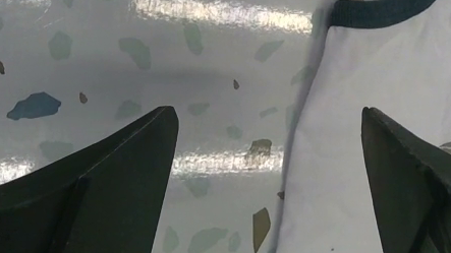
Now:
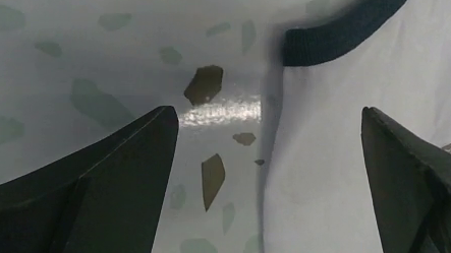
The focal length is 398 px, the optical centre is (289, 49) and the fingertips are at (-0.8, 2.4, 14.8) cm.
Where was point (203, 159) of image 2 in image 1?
[254, 211]
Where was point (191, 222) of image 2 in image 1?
out of view
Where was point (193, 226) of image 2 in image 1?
out of view
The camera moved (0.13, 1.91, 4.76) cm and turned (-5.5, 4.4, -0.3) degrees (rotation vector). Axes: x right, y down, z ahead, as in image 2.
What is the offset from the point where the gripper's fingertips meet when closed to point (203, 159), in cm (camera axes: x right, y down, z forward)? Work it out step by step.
In image 1: (254, 211)
Lens distortion: small
Corrected for the turn = (254, 211) rotated by (5.5, -4.4, 0.3) degrees = (224, 169)
Disparity in x = 224 - 203 = 21 px
Pixels from centre = 224 - 289 = -65 px
Depth = (focal length * move right - pixels from centre * move ahead) / disparity = (398 * 0.13 - (-65) * 4.76) / 21 = (51.74 - (-309.4)) / 21 = 361.14 / 21 = 17.2 cm
Right of the camera = (x - centre x) * depth / focal length = (203 - 289) * 17.2 / 398 = -3.7 cm
Down from the camera = (y - centre y) * depth / focal length = (159 - 49) * 17.2 / 398 = 4.8 cm
From the fingertips = (right, down, depth) - fingertips = (-3.7, 4.8, 17.2) - (-0.8, 2.4, 14.8) = (-2.9, 2.4, 2.4) cm
Is that point where the fingertips would close? no
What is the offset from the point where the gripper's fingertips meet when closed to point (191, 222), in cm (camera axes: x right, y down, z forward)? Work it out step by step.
In image 1: out of view, so can't triangulate
Depth ~ 17.7 cm
Right of the camera = (x - centre x) * depth / focal length = (191 - 289) * 17.7 / 398 = -4.4 cm
Down from the camera = (y - centre y) * depth / focal length = (222 - 49) * 17.7 / 398 = 7.7 cm
From the fingertips = (right, down, depth) - fingertips = (-4.4, 7.7, 17.7) - (-0.8, 2.4, 14.8) = (-3.6, 5.3, 2.9) cm
Is that point where the fingertips would close? no
